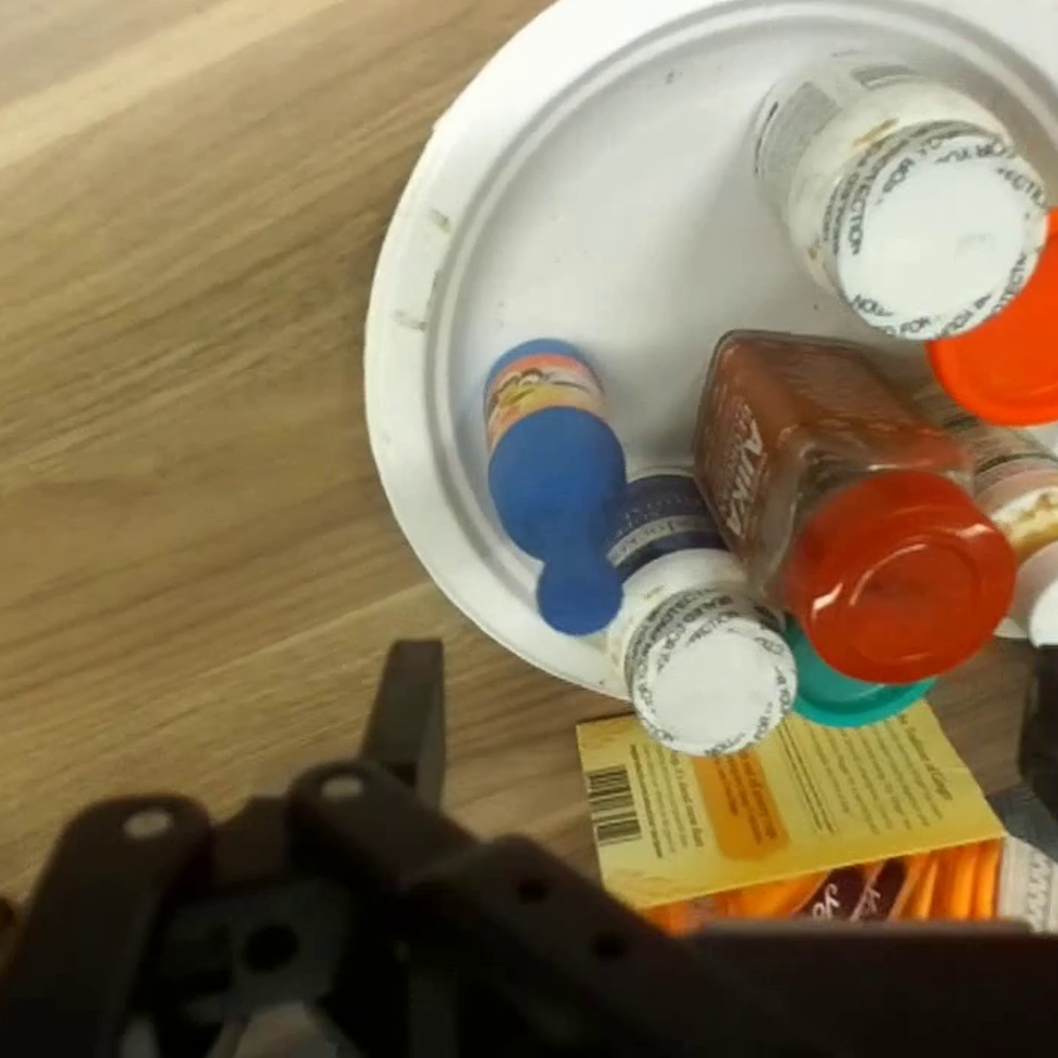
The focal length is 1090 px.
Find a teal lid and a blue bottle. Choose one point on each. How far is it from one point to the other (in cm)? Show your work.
Teal lid: at (842, 704), depth: about 27.7 cm
Blue bottle: at (558, 462), depth: about 25.5 cm
Offset across the image: about 9.4 cm
Depth offset = 27.7 - 25.5 = 2.2 cm
Distance = sqrt(offset across the image^2 + depth offset^2) = sqrt(9.4^2 + 2.2^2) = 9.7 cm
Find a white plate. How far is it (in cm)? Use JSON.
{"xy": [583, 232], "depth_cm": 28.5}
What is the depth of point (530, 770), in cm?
37.5
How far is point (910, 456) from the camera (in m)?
0.230
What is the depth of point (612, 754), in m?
0.349
